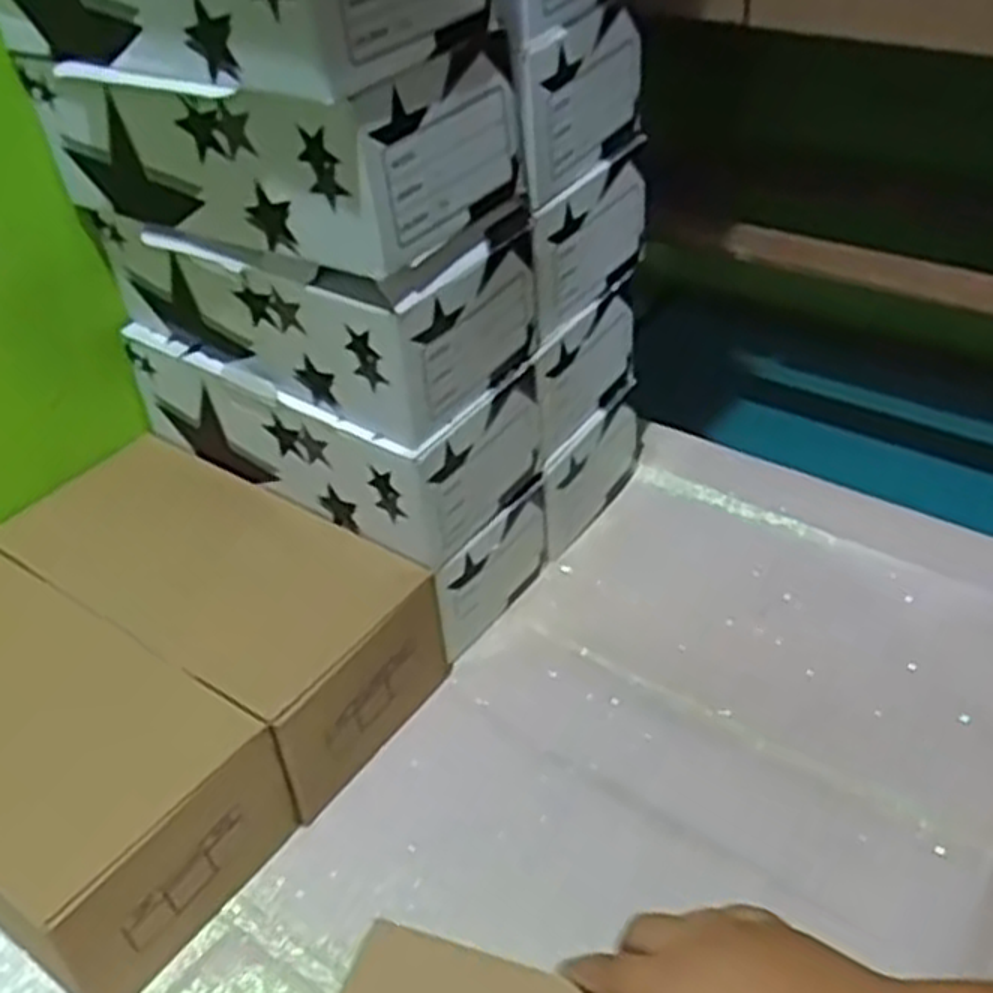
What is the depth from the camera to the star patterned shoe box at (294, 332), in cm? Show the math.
Edge pixels: (127, 315), (533, 312)
Actual span across the line of sight ≈ 25.3 cm
Span in pixels = √((533 − 127)² + (315 − 312)²) = 406 px
Focal length ≈ 1050 px
Distance = focal length × actual span / span in pixels = 1050 × 25.3 / 406 = 65.4 cm
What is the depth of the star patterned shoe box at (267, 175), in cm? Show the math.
Edge pixels: (61, 175), (516, 157)
Actual span across the line of sight ≈ 25.6 cm
Span in pixels = √((516 − 61)² + (175 − 157)²) = 455 px
Distance = focal length × actual span / span in pixels = 1050 × 25.6 / 455 = 59.1 cm
